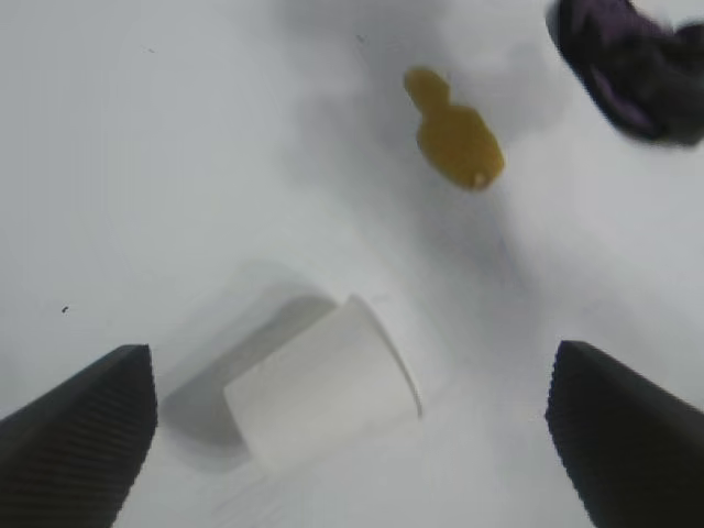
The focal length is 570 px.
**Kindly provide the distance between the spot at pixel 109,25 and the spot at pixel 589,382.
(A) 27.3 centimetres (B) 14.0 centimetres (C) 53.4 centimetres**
(A)

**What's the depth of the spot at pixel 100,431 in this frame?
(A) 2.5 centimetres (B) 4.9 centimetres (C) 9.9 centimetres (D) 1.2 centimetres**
(C)

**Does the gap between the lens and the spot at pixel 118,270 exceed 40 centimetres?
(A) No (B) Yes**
(A)

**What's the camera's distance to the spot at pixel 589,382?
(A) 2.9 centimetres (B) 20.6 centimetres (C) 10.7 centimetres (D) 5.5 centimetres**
(C)

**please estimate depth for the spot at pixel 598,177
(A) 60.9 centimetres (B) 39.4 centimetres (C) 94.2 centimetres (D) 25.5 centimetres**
(B)

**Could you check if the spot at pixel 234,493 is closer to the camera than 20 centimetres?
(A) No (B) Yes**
(A)

